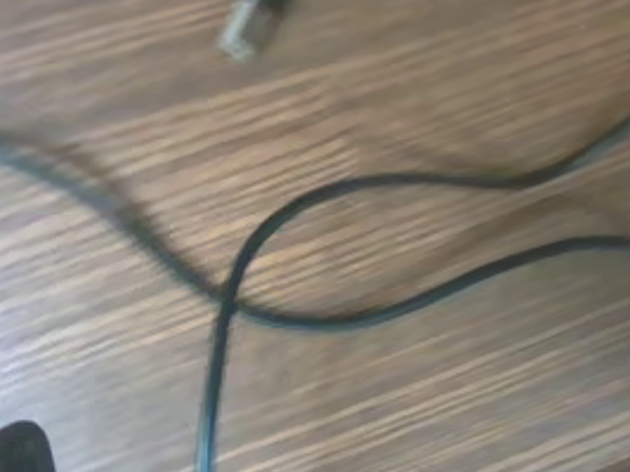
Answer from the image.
How far does pixel 213,1 lie from the point of view of this shot? About 21.1 centimeters.
How far does pixel 621,12 lie from the point of view of this shot? About 21.1 centimeters.
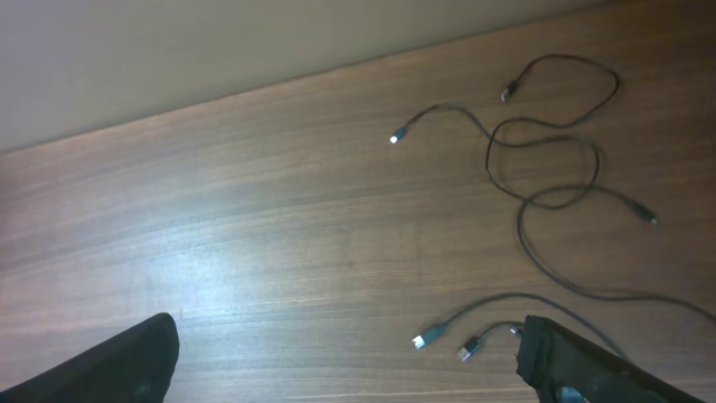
How far does pixel 77,87 lie from the point of view of this shot? About 62.2 centimeters.
How far does pixel 261,133 lie from the point of view of this shot? About 62.6 centimeters.
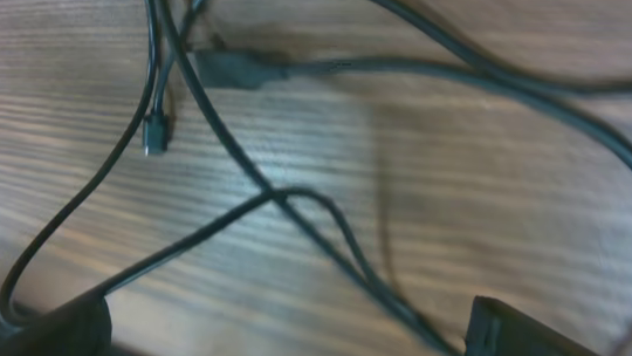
How far does pixel 486,230 lie from the point of view of this shot? About 13.5 centimeters.
How far does pixel 385,348 lie from the point of view of this shot? About 18.5 centimeters.
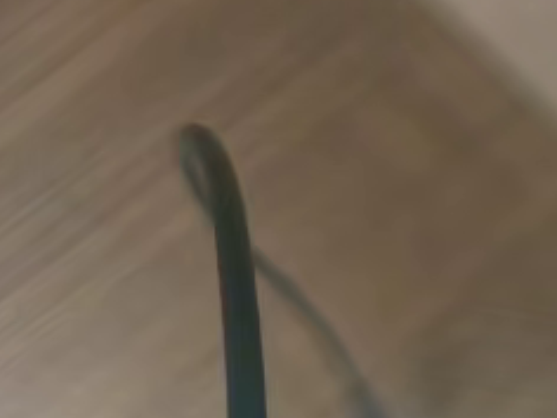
How far does pixel 133,260 lie from the point of view of this shot? About 34.4 centimeters.
How far does pixel 378,24 lie from the point of view of this shot? About 37.3 centimeters.
